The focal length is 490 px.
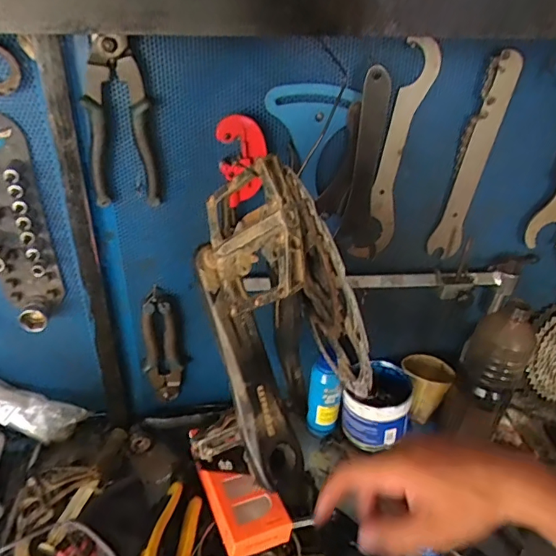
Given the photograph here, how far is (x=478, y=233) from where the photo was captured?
712mm

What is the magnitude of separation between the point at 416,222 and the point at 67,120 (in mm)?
444

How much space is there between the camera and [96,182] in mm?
552

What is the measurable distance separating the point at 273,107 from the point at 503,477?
16.62 inches

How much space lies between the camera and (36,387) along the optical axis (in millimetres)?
703

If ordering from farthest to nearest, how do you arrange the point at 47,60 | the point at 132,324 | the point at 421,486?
the point at 132,324
the point at 47,60
the point at 421,486

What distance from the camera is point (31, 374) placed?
27.35 inches

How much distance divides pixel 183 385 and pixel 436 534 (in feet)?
1.489

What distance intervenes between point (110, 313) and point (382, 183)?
39.5 centimetres

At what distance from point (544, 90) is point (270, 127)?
0.320 metres

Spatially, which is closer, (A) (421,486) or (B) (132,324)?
(A) (421,486)

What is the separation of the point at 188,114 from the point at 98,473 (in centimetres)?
47.1

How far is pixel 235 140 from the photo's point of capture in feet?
1.784

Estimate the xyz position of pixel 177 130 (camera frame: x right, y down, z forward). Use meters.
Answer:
(-0.112, -0.164, 0.549)

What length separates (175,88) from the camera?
521 millimetres

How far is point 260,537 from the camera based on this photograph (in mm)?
576

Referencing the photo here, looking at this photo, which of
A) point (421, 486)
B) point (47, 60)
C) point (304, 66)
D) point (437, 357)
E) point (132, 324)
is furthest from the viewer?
point (437, 357)

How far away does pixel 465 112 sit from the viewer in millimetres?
588

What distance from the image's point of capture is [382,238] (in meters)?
0.657

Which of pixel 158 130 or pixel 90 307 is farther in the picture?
pixel 90 307

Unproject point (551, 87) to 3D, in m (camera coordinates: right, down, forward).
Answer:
(0.319, -0.222, 0.575)

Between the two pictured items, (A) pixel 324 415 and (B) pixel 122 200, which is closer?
(B) pixel 122 200

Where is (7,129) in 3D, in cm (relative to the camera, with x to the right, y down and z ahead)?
(-28.3, -15.5, 51.5)
